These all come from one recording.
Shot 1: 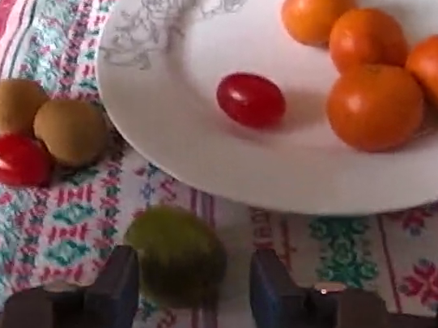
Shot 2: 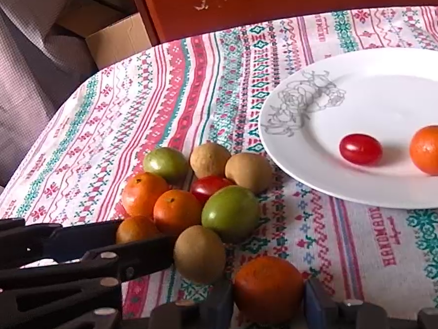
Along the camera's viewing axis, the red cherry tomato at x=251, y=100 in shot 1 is 8.5 inches out.
